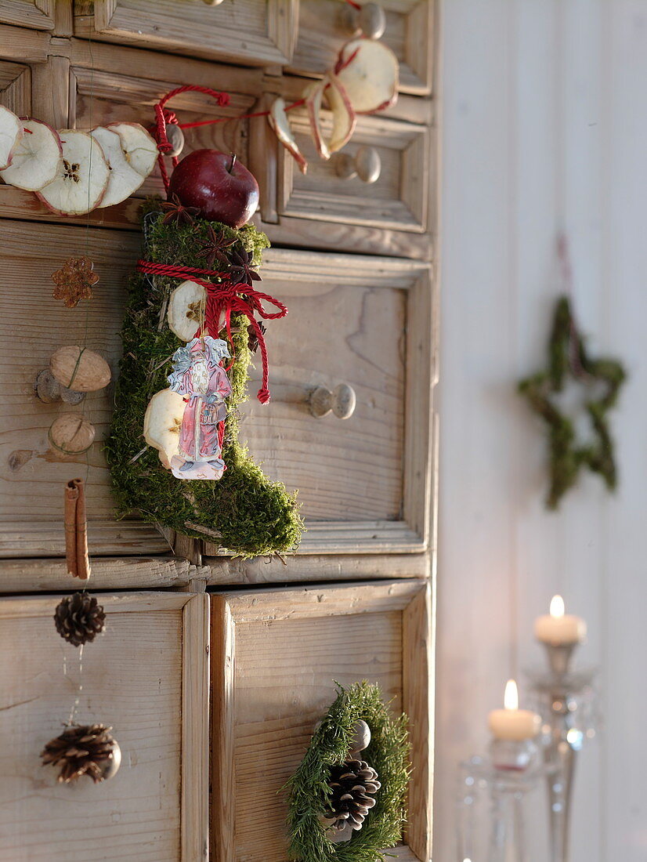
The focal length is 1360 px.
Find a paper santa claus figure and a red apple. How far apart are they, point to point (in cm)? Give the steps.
Paper santa claus figure: at (200, 407), depth ≈ 111.7 cm
Red apple: at (216, 187), depth ≈ 113.9 cm
Offset in the image plane ≈ 18.5 cm
Depth offset = 113.9 - 111.7 = 2.2 cm
Distance = sqrt(offset in the image plane^2 + depth offset^2) = sqrt(18.5^2 + 2.2^2) = 18.6 cm
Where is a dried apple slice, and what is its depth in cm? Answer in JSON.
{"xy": [77, 175], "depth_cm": 111.4}
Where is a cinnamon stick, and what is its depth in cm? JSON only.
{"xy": [76, 530], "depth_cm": 109.0}
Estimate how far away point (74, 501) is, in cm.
108.6
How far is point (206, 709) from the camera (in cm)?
116.3
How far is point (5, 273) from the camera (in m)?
1.13
